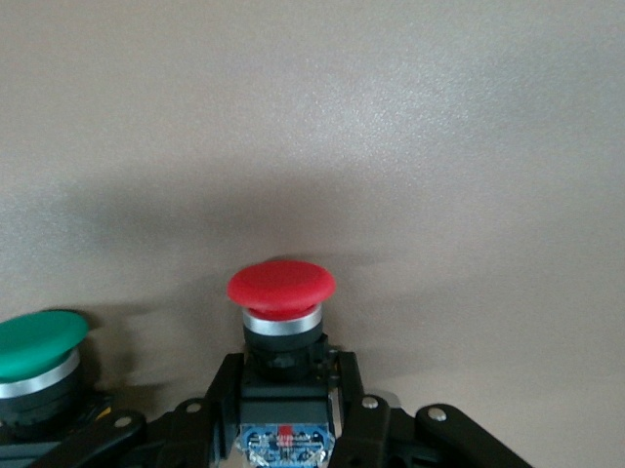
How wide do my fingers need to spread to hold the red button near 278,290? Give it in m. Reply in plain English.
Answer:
The width across the red button near 278,290 works out to 0.039 m.
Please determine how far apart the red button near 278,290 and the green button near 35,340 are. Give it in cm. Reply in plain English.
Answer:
The segment joining the red button near 278,290 and the green button near 35,340 has a length of 9.4 cm.
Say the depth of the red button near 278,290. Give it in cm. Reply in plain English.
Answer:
The camera sees the red button near 278,290 at a depth of 13.3 cm.
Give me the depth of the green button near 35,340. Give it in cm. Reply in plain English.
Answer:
The distance between the lens and the green button near 35,340 is 14.0 cm.
